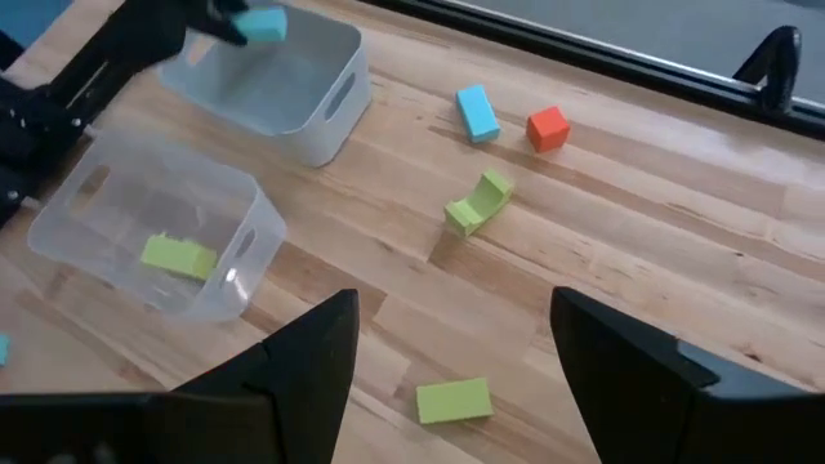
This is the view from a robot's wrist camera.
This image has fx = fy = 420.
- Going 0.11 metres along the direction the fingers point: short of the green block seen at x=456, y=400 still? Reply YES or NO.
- YES
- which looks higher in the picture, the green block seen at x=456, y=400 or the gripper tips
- The gripper tips
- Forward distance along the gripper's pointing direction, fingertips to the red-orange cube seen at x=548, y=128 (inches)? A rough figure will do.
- Approx. 13 inches
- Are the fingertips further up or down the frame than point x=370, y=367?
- Up
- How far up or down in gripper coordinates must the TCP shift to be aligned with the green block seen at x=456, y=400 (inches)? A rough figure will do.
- Down by 8 inches
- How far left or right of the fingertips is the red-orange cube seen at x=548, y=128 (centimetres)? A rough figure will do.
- Right by 11 centimetres
